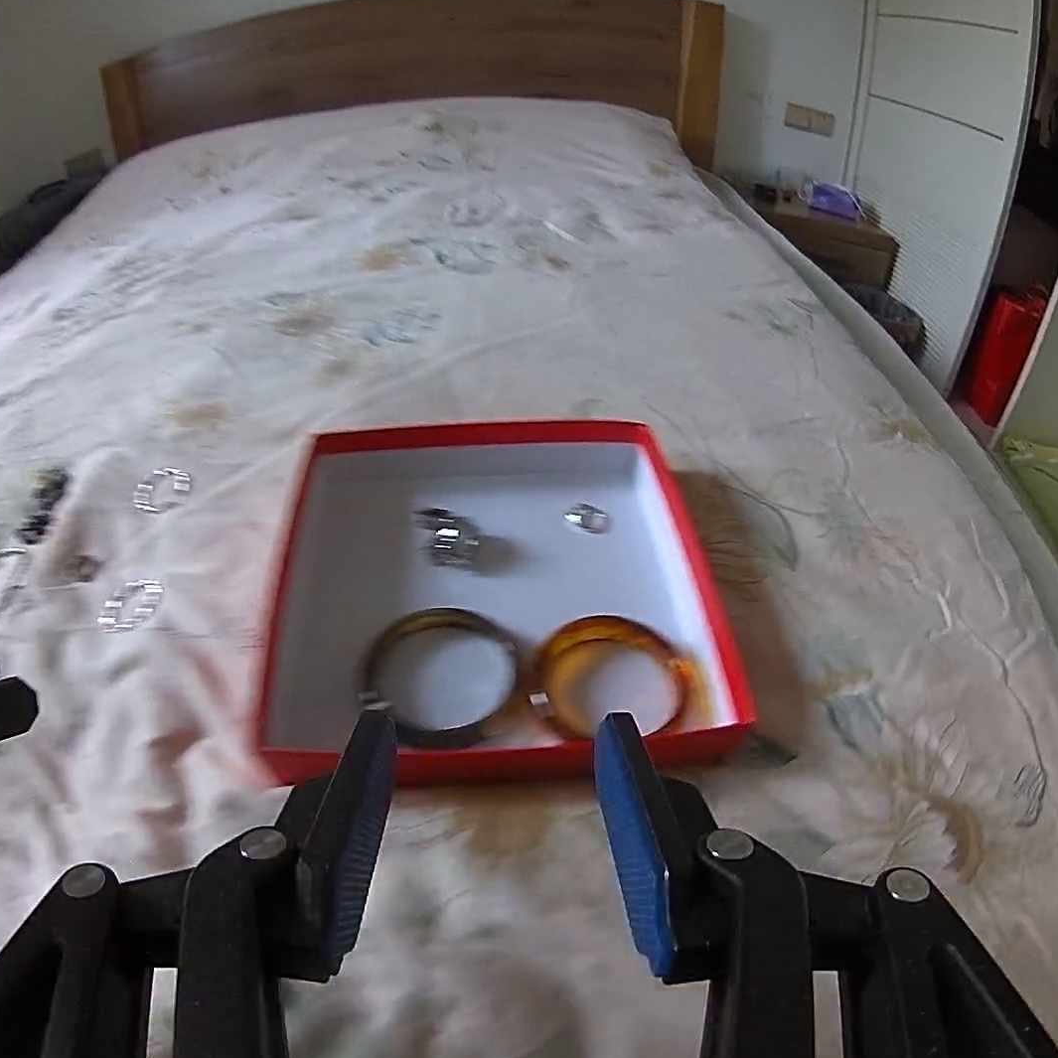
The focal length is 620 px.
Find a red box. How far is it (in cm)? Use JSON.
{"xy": [361, 573], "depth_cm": 32.7}
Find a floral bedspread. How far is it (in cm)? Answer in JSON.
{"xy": [261, 286], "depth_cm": 61.2}
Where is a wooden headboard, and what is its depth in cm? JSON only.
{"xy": [648, 54], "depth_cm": 120.5}
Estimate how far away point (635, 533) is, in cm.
34.9
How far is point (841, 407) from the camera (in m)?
0.42
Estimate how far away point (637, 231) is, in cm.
74.6
